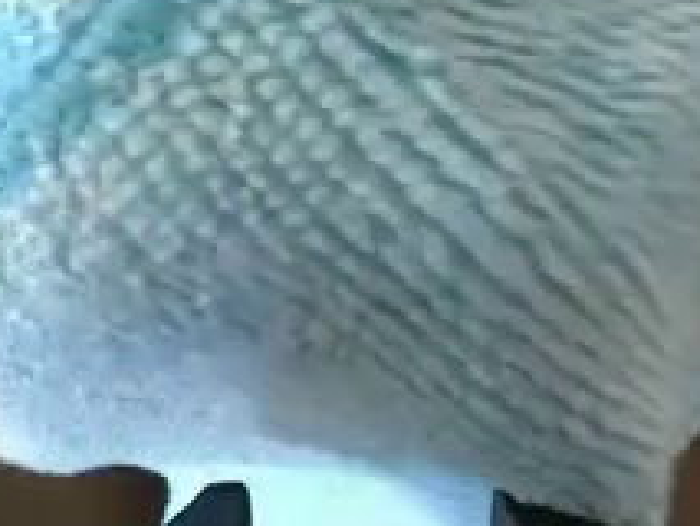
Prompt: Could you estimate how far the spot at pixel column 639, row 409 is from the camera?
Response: 9.2 centimetres

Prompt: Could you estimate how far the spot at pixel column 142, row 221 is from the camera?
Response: 8.0 centimetres

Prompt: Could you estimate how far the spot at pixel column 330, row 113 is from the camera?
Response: 7.8 centimetres

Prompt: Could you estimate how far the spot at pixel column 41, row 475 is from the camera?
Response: 32.7 centimetres

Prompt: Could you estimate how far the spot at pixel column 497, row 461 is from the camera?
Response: 9.3 centimetres

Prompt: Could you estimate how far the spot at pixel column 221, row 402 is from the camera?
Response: 9.0 centimetres

